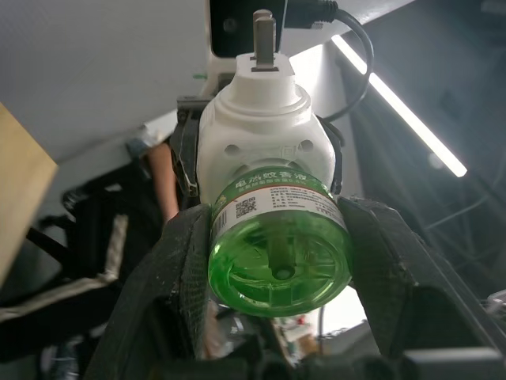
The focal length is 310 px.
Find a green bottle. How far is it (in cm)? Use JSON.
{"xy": [280, 259], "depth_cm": 8.3}
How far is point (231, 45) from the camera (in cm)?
17.3
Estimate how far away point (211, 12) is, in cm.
16.2
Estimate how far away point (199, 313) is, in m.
0.077
